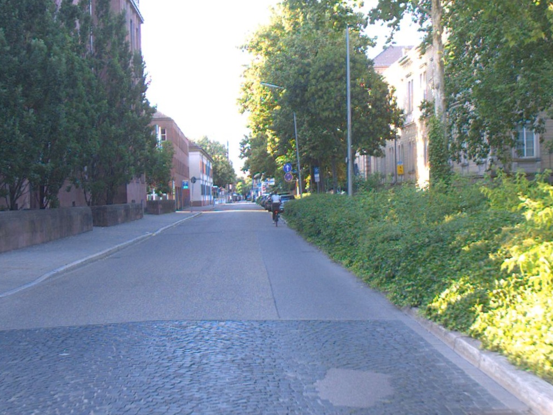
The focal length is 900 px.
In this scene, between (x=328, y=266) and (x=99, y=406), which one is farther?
(x=328, y=266)

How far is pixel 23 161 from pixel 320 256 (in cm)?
915

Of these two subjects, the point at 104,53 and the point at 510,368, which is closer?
the point at 510,368

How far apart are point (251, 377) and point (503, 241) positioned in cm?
499

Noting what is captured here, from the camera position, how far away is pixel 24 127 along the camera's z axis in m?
26.3

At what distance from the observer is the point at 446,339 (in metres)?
9.89

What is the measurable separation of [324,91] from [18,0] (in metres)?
21.2

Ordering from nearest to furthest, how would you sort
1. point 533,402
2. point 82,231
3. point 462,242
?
point 533,402
point 462,242
point 82,231

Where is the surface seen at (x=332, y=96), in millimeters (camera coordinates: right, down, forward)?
(2768, -5246, 44767)

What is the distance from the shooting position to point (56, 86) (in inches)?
1056

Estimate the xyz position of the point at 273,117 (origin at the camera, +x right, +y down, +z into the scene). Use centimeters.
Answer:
(-22, -695, 7277)

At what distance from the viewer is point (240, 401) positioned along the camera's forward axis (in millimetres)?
7227

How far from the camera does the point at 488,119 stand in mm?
44156

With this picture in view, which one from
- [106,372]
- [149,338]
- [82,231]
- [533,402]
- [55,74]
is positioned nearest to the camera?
[533,402]

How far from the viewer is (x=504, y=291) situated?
32.6ft

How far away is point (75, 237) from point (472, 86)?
72.6 ft

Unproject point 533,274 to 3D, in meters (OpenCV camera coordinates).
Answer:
(2.56, 0.64, 9.02)

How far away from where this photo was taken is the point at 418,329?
36.8 ft

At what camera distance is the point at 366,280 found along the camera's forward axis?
15.6 m

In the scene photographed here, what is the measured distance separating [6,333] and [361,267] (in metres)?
7.39

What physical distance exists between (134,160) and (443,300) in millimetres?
44065

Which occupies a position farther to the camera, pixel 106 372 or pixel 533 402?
pixel 106 372

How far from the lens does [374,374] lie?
27.6ft
